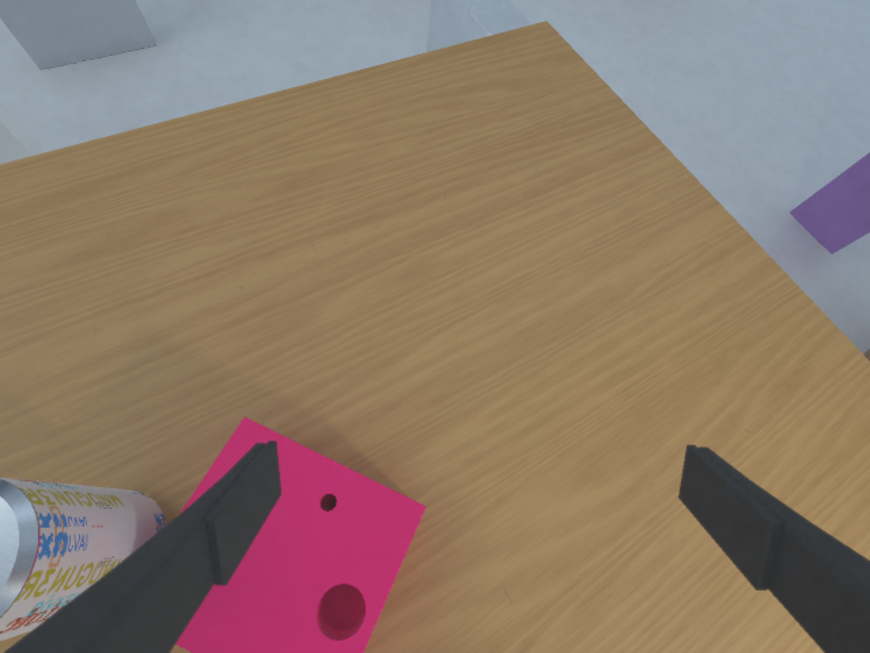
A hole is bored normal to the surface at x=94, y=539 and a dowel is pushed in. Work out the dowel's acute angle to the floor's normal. Roughly 90 deg.
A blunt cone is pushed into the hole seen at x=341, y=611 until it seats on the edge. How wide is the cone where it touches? Roughly 1.0 inches.
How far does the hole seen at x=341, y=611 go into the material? Roughly 0.9 inches.
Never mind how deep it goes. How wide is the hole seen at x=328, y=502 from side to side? Roughly 0.4 inches.
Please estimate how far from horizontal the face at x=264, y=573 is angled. Roughly 0 deg.
